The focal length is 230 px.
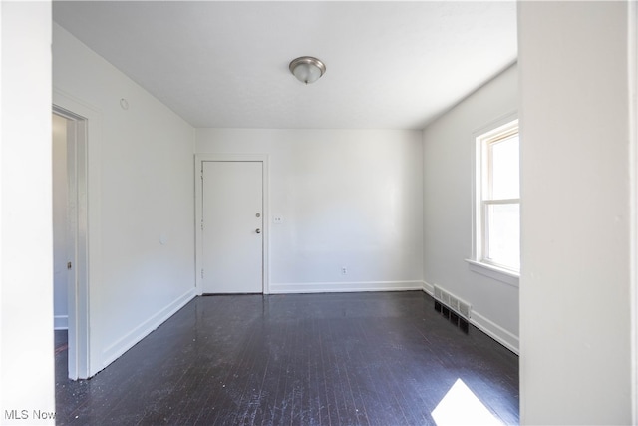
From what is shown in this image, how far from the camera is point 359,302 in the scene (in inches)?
119

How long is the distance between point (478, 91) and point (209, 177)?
11.1 ft

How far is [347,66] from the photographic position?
1.88m

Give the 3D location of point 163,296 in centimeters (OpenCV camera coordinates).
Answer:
(-173, 94, 257)

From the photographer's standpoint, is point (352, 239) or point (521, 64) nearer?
point (521, 64)

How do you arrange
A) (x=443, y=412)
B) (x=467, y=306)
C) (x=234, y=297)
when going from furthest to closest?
(x=234, y=297) → (x=467, y=306) → (x=443, y=412)

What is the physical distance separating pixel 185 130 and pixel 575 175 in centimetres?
361

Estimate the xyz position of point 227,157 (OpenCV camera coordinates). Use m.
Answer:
(-1.30, -0.80, 3.29)

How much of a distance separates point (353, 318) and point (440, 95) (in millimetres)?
2575

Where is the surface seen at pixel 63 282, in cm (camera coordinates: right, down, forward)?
(-260, 71, 234)

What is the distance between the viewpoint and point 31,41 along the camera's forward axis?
461mm

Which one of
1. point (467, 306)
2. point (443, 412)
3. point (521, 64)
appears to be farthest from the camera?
point (467, 306)

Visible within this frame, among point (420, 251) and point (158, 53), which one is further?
point (420, 251)

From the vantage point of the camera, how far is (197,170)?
326 centimetres

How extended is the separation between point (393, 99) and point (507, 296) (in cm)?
218

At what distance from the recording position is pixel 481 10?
4.47 feet

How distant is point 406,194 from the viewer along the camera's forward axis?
11.3 feet

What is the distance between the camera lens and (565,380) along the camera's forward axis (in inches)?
15.5

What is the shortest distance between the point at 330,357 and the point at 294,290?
1529mm

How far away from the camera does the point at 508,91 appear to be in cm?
194

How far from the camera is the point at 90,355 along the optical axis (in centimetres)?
170

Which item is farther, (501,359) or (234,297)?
(234,297)

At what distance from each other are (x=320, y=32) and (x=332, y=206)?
2.18 metres
